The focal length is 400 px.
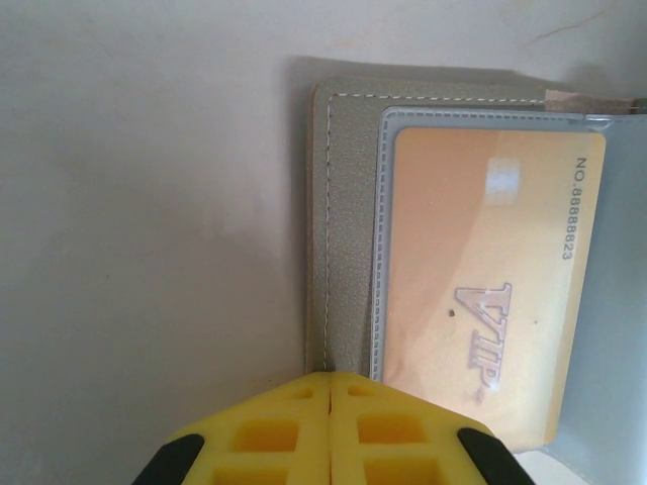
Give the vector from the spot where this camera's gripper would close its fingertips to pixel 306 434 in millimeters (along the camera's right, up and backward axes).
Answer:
(-4, 4, 31)

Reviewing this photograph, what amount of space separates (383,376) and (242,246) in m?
0.044

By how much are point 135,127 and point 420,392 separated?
3.26 inches

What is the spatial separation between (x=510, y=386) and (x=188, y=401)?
0.256 ft

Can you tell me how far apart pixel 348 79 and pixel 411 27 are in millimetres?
21

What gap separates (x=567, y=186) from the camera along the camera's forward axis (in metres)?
0.091

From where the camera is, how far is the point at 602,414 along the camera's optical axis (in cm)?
10.5

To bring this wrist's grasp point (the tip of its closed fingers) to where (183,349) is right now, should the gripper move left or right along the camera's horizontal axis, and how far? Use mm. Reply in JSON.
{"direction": "left", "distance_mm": 29}

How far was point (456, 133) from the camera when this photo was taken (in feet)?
0.271

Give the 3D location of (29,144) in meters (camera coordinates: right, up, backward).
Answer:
(-0.046, 0.015, -0.062)

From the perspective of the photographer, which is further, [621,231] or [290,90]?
[621,231]

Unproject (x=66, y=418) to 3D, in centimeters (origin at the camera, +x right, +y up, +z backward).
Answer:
(-4.8, -3.3, -7.3)

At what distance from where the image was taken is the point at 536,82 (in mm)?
98

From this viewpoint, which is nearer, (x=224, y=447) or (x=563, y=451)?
(x=224, y=447)

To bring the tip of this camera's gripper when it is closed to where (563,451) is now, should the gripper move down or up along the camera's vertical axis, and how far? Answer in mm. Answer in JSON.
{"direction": "down", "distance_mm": 25}

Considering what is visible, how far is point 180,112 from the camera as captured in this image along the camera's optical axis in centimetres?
6.9

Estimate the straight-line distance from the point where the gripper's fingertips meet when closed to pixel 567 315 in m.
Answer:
0.063

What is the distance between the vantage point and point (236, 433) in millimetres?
64

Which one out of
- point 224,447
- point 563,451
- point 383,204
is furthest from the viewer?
point 563,451

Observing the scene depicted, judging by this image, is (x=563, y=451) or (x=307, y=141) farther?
(x=563, y=451)

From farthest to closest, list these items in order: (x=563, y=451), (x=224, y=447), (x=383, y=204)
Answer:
(x=563, y=451) > (x=383, y=204) > (x=224, y=447)

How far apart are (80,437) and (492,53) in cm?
11.9

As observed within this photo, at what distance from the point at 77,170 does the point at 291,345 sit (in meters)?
0.053

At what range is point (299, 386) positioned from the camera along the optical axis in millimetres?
81

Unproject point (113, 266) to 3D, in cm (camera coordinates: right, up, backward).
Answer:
(-3.7, -0.4, -7.0)

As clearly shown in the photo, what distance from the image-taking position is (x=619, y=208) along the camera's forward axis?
3.86 inches

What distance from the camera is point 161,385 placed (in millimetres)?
78
